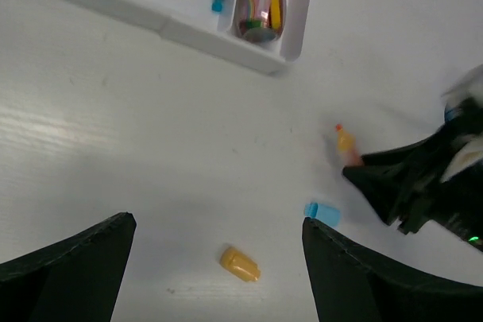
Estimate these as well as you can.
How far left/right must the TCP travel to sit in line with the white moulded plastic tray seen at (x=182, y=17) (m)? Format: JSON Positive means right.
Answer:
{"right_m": -0.035}
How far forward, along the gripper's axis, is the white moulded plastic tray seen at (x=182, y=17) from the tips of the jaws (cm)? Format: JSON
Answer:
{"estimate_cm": 19.6}
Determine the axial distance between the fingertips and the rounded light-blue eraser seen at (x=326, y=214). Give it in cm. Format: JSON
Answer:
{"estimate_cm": 13.7}
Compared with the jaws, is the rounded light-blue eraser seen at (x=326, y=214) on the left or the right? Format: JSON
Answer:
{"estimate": "right"}
